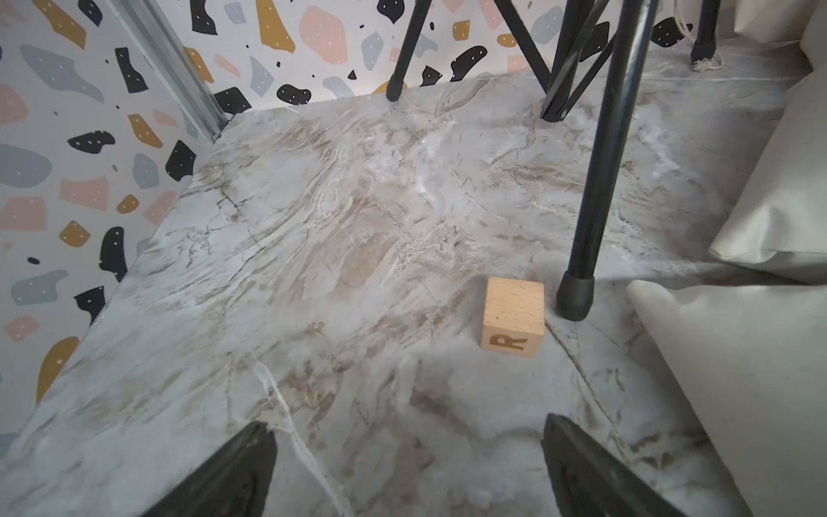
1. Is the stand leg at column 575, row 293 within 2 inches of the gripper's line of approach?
no
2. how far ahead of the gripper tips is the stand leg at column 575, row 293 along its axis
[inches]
2.8 inches
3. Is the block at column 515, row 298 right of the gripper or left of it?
right
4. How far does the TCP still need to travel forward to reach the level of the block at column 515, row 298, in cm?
6.8 centimeters
